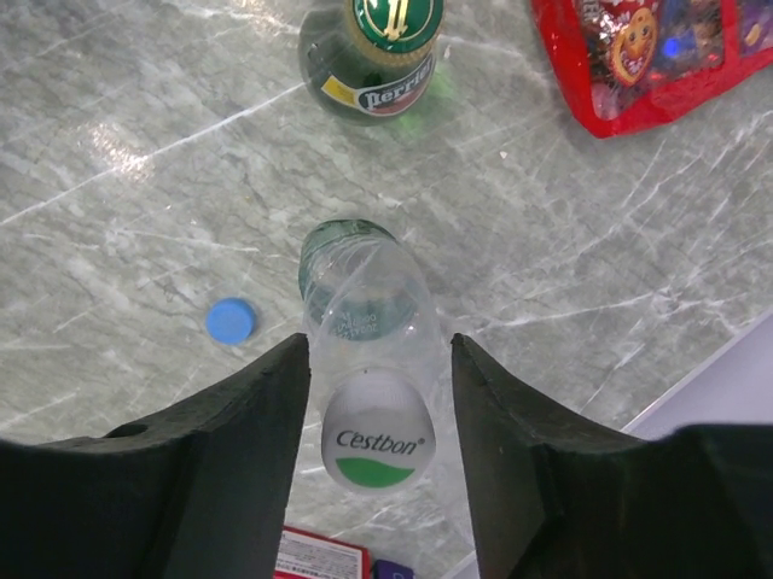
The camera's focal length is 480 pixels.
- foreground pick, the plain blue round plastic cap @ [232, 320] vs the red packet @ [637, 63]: the red packet
